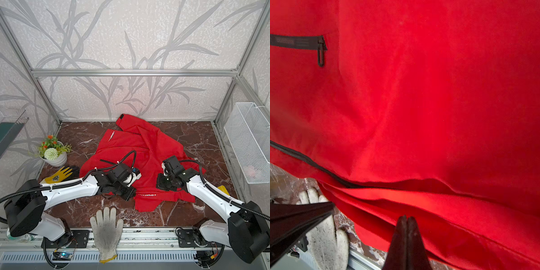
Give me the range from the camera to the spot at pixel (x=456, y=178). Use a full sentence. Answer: The image puts the spot at pixel (x=456, y=178) at a depth of 11.8 cm.
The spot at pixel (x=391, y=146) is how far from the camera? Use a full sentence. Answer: Measured from the camera, the spot at pixel (x=391, y=146) is 12.4 cm away.
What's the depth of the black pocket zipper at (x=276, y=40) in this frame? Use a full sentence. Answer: The distance between the lens and the black pocket zipper at (x=276, y=40) is 21.3 cm.
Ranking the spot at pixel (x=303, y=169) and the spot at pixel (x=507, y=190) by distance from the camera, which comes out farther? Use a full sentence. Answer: Of the spot at pixel (x=303, y=169) and the spot at pixel (x=507, y=190), the one with the larger depth is the spot at pixel (x=303, y=169).
